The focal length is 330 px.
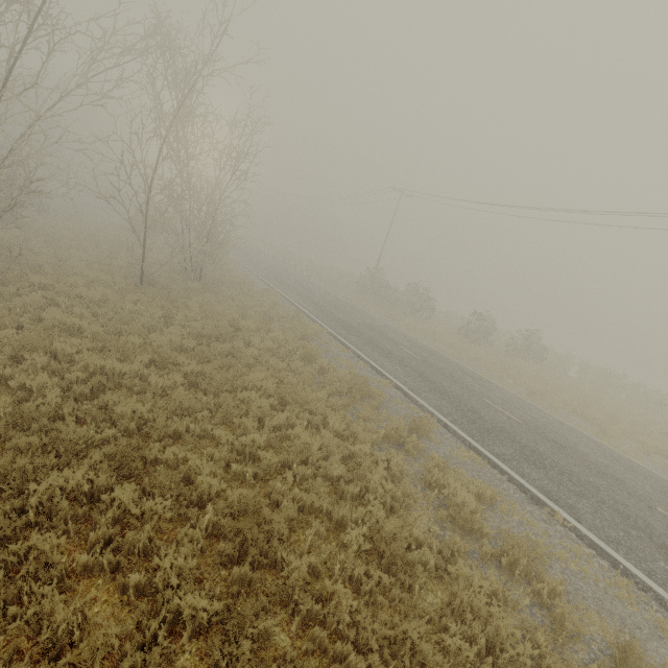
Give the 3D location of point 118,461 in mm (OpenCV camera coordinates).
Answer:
(-3675, 2180, 5695)

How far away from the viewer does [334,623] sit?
4352mm

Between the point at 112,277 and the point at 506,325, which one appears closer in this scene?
the point at 112,277

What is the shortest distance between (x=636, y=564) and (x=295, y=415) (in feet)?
26.1

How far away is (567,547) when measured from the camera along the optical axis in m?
7.02

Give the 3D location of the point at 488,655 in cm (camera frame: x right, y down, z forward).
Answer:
(217, 451, 468)

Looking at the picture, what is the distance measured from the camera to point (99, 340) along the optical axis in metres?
9.43

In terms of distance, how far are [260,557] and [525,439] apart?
9.69 meters

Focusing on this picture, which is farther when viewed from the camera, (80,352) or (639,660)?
(80,352)

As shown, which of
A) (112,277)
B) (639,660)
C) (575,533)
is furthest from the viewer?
(112,277)

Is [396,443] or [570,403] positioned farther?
[570,403]

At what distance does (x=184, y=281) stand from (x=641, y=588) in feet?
71.0

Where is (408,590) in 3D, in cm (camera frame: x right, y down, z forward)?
(119, 407, 530)

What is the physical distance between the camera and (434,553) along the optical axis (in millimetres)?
5820

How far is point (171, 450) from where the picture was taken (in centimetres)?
629

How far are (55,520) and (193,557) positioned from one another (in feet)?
7.17

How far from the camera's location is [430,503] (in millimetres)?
7172

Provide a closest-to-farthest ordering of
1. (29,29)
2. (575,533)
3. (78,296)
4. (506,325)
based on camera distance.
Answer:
(575,533), (29,29), (78,296), (506,325)

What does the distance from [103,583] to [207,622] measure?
4.77 feet

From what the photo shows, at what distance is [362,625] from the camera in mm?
4242

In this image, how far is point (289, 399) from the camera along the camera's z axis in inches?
362

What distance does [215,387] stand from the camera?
894cm
